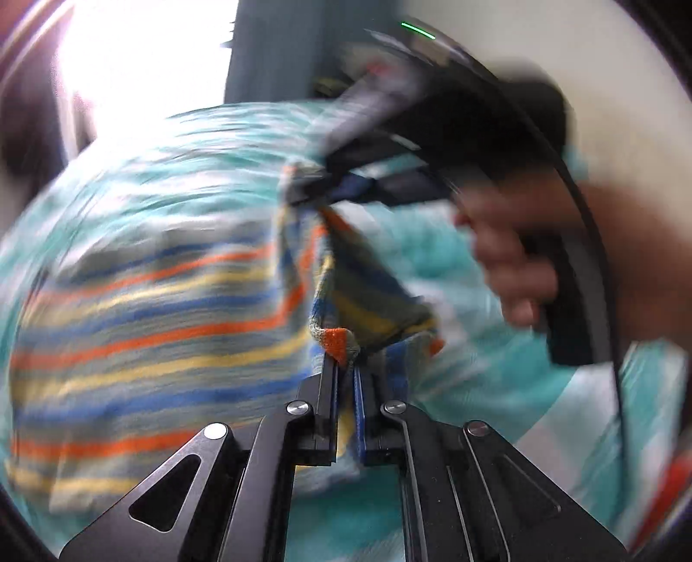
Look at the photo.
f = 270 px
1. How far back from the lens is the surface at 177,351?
About 14.9 centimetres
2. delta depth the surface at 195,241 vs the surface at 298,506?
About 12.6 centimetres
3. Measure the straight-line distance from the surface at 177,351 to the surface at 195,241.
About 11.8 centimetres
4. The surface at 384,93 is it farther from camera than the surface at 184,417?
No
